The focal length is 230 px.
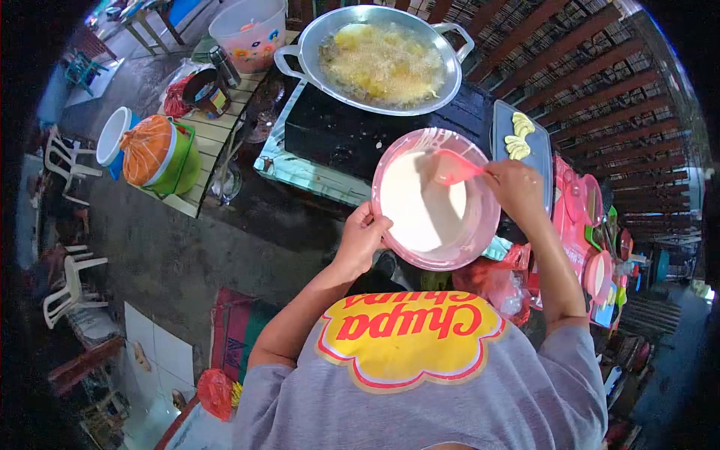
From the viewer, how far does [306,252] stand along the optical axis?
1227mm

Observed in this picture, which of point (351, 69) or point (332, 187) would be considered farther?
point (332, 187)

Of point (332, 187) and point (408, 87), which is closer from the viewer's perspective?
point (408, 87)

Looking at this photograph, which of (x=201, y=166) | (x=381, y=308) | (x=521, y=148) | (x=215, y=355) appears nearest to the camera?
(x=381, y=308)

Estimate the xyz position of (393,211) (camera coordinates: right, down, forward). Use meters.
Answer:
(0.048, -0.044, 0.450)

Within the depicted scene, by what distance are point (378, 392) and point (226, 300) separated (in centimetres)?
128.4

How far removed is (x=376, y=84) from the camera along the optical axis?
36.8 centimetres

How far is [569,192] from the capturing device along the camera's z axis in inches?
25.16

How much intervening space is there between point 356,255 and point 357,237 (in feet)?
0.09

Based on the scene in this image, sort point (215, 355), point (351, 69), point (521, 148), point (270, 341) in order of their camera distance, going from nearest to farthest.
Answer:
point (270, 341), point (351, 69), point (521, 148), point (215, 355)

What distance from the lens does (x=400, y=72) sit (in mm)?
375

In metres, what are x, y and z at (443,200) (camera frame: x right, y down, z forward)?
(0.148, -0.065, 0.439)

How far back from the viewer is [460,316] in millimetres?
230

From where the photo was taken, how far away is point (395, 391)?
0.16 m

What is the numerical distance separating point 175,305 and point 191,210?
0.95m

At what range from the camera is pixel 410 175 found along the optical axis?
16.75 inches

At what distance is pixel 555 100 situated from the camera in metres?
0.84

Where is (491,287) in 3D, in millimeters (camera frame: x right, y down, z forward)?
(399, 176, 657)

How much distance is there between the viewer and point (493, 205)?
39.2 centimetres

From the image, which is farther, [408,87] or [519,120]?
[519,120]

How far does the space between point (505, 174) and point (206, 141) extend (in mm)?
921

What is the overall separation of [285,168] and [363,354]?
0.45 meters

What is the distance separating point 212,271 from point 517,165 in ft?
4.61
